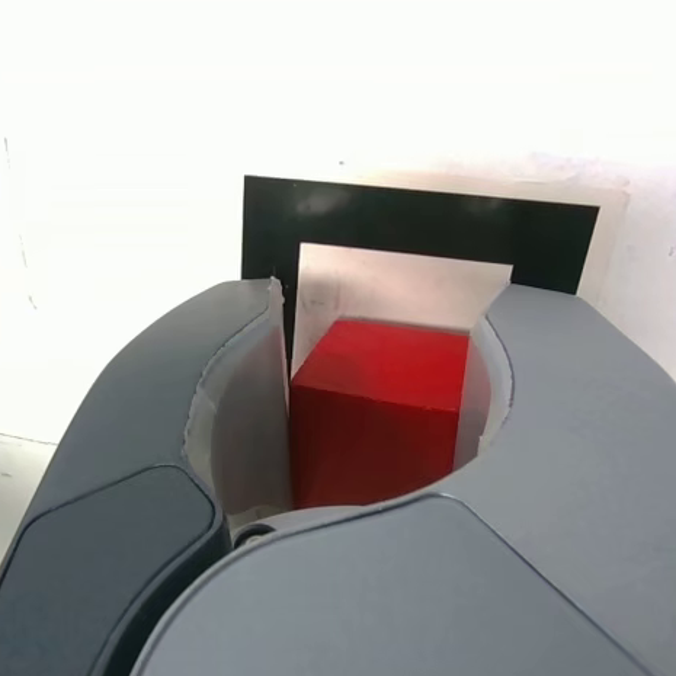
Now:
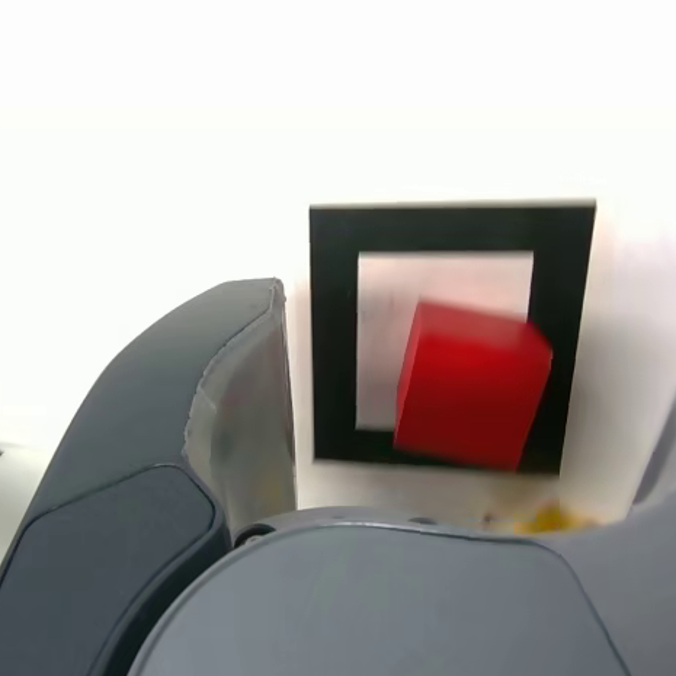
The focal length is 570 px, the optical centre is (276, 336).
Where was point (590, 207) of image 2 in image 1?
[592, 208]
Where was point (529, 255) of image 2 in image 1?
[508, 268]
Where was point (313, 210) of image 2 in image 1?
[248, 180]
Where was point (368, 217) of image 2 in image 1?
[314, 196]
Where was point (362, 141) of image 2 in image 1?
[312, 99]
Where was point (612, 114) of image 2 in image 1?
[635, 91]
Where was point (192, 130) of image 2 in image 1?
[103, 64]
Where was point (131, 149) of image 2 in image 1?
[29, 82]
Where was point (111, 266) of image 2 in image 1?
[9, 226]
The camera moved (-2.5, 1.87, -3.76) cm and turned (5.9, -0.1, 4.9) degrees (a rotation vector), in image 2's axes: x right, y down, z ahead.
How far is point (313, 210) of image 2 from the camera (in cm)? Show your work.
In image 1: (248, 180)
Lens distortion: small
Corrected for the turn = (248, 180) rotated by (-5.9, 0.1, -4.9) degrees = (239, 244)
Disparity in x = 239 − 313 = -74 px
Pixels from centre = 239 − 276 = -37 px
Depth = (focal length × move right − pixels from centre × move ahead) ÷ disparity = (570 × (-2.5) − (-37) × (-3.76)) ÷ (-74) = (-1425 − 139.12) ÷ (-74) = -1564.12 ÷ (-74) = 21.1 cm
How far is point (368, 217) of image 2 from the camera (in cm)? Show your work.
In image 1: (314, 196)
Lens distortion: small
Corrected for the turn = (314, 196) rotated by (-5.9, 0.1, -4.9) degrees = (305, 254)
Disparity in x = 305 − 368 = -63 px
Pixels from centre = 305 − 276 = 29 px
Depth = (focal length × move right − pixels from centre × move ahead) ÷ disparity = (570 × (-2.5) − 29 × (-3.76)) ÷ (-63) = (-1425 − (-109.04)) ÷ (-63) = -1315.96 ÷ (-63) = 20.9 cm
